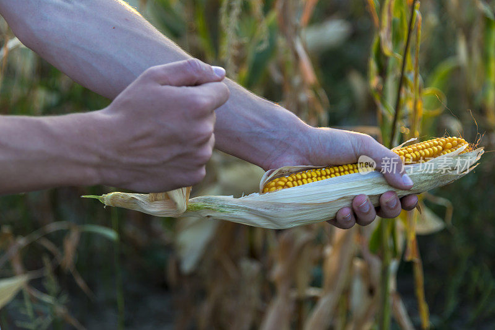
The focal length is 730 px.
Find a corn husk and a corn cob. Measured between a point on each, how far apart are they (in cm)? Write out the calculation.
Corn husk: at (300, 196), depth ≈ 60.9 cm
Corn cob: at (339, 170), depth ≈ 63.7 cm
Difference in the image plane ≈ 4.2 cm
Depth difference = 63.7 - 60.9 = 2.8 cm
Distance = sqrt(difference in the image plane^2 + depth difference^2) = sqrt(4.2^2 + 2.8^2) = 5.0 cm
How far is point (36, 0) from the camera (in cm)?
58.9
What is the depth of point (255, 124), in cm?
63.3
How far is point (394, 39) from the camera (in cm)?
72.8
